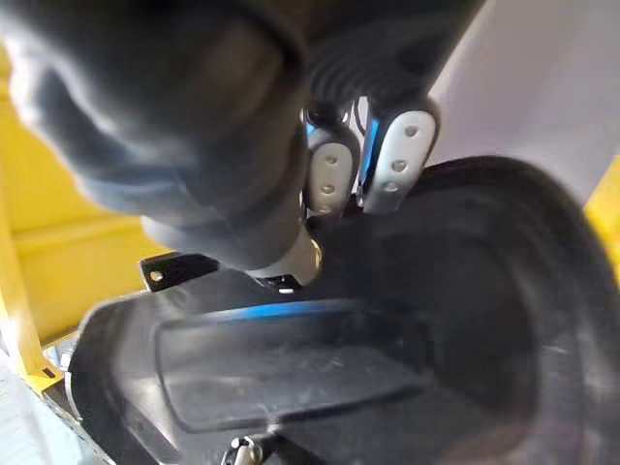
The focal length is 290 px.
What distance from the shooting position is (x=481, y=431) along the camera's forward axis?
0.141 meters

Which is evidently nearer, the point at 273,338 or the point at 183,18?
the point at 183,18

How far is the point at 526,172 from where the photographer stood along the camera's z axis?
0.123 m

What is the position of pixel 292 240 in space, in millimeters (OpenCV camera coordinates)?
(-3, -1, 88)

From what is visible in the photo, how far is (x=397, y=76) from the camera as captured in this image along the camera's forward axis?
70 mm

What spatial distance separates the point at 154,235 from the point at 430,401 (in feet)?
0.493

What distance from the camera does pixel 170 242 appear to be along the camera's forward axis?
2.73 inches

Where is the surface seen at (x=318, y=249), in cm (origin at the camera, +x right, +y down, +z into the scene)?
(0.7, 0.3, 11.9)

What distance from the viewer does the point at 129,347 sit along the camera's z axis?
7.42 inches

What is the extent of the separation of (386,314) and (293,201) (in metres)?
0.093

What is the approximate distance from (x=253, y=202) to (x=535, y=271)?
14.1 centimetres

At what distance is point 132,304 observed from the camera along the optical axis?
0.180 m

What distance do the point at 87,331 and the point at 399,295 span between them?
19.2 centimetres

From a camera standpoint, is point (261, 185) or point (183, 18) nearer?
point (183, 18)

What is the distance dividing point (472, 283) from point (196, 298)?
0.147m

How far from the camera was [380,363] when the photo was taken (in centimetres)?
14.8

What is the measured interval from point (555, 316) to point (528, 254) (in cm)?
3.1

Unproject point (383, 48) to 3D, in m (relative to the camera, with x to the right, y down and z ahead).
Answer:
(0.017, -0.040, 0.061)

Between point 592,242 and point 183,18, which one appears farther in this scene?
point 592,242

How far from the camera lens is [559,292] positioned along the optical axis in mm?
132

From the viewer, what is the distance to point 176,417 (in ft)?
0.589

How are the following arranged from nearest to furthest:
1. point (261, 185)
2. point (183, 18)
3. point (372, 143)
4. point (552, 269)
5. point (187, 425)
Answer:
point (183, 18), point (261, 185), point (372, 143), point (552, 269), point (187, 425)

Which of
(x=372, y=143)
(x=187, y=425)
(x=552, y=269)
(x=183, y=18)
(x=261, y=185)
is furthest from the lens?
(x=187, y=425)
